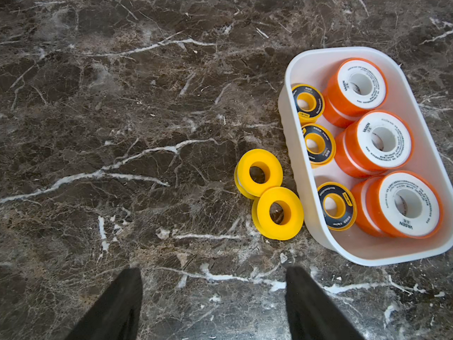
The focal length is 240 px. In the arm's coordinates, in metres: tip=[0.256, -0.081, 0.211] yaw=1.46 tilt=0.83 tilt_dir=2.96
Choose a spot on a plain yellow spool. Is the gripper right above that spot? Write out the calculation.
Plain yellow spool: pixel (279, 195)
Where the gripper would land: (199, 251)
Gap right in the image ≈ 0.095 m
Gap up in the image ≈ 0.060 m
Image right, in the arm's axes = (cos(yaw), sin(yaw)) = (cos(1.46), sin(1.46)) = (0.111, 0.994)
Image up, in the arm's axes = (-sin(yaw), cos(yaw)) = (-0.994, 0.111)
Move = gap right * image right + gap up * image up = 0.095 * (0.111, 0.994) + 0.060 * (-0.994, 0.111) = (-0.049, 0.101) m
Target = tip + move = (0.256, -0.081) + (-0.049, 0.101) = (0.207, 0.020) m
Distance to move = sqrt((-0.049)^2 + 0.101^2) = 0.112 m
Lined up (within 0.02 m)? 0.112 >= 0.02, so no
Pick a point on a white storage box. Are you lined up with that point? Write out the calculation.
White storage box: pixel (311, 67)
Where the gripper would land: (199, 251)
Gap right in the image ≈ 0.154 m
Gap up in the image ≈ 0.225 m
Image right, in the arm's axes = (cos(yaw), sin(yaw)) = (cos(1.46), sin(1.46)) = (0.111, 0.994)
Image up, in the arm's axes = (-sin(yaw), cos(yaw)) = (-0.994, 0.111)
Move = gap right * image right + gap up * image up = 0.154 * (0.111, 0.994) + 0.225 * (-0.994, 0.111) = (-0.207, 0.178) m
Target = tip + move = (0.256, -0.081) + (-0.207, 0.178) = (0.049, 0.097) m
Distance to move = sqrt((-0.207)^2 + 0.178^2) = 0.273 m
Lined up (within 0.02 m)? 0.273 >= 0.02, so no
